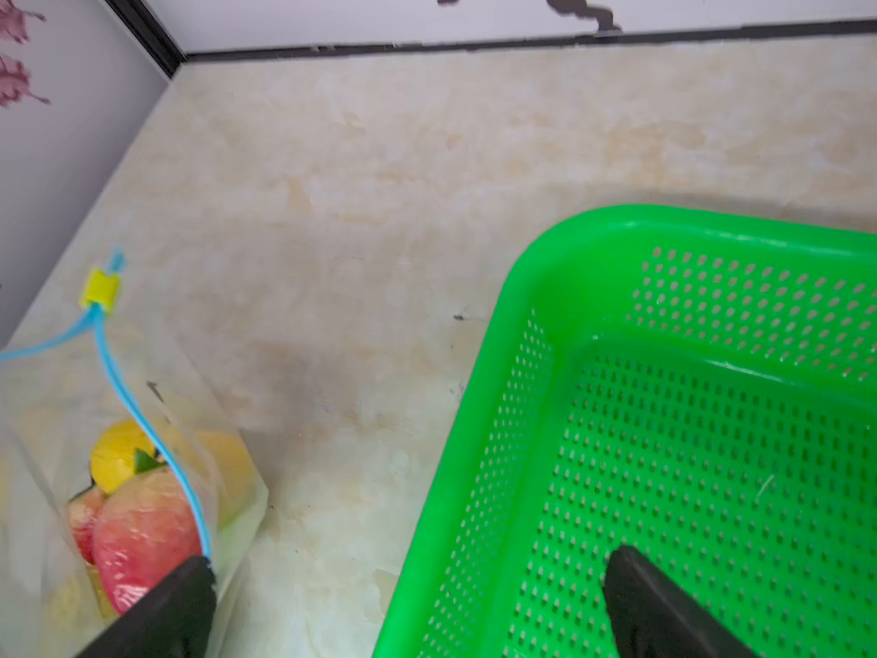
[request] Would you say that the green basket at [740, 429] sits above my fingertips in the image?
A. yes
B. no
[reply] A
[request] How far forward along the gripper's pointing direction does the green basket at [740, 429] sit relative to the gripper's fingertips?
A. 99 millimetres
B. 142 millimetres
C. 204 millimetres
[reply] B
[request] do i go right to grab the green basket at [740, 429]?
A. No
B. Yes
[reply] B
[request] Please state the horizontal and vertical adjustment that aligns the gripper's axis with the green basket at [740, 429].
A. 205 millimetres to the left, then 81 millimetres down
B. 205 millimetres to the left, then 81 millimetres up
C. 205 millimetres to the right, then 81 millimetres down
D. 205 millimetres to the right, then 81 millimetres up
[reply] C
